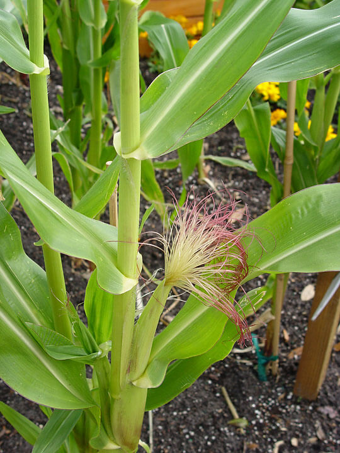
Would you say the long green leaf at (193, 335) is wider than 12 cm?
No.
What's the distance from my viewpoint to the green plastic plant tie at (262, 360)? Round it. Tell me briefly.
The camera is separated from the green plastic plant tie at (262, 360) by 118 cm.
distance camera the bamboo stake at (283, 277)
Round it. Tell me briefly.
The bamboo stake at (283, 277) lies at roughly 109 cm from the camera.
